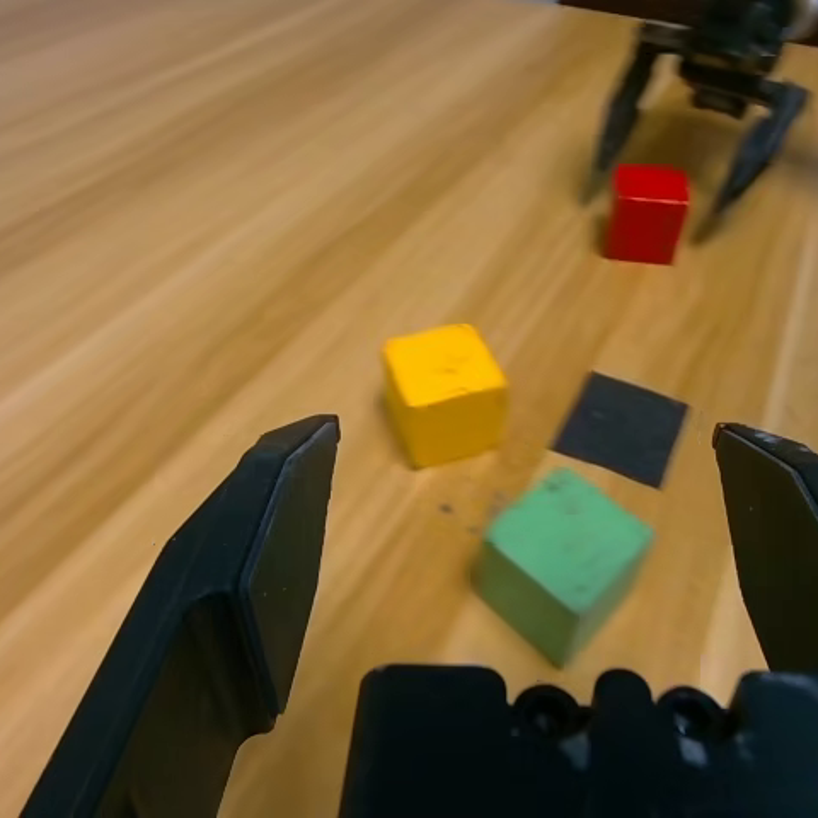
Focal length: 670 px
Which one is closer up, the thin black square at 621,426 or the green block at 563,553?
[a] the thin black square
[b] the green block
b
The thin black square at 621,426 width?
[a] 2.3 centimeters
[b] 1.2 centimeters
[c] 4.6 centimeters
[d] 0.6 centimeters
c
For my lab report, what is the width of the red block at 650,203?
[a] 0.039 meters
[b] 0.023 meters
a
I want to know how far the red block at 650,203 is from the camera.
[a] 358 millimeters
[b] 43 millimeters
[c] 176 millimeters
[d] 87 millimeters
a
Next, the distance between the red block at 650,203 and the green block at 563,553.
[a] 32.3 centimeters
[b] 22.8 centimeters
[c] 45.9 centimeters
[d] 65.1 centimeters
b
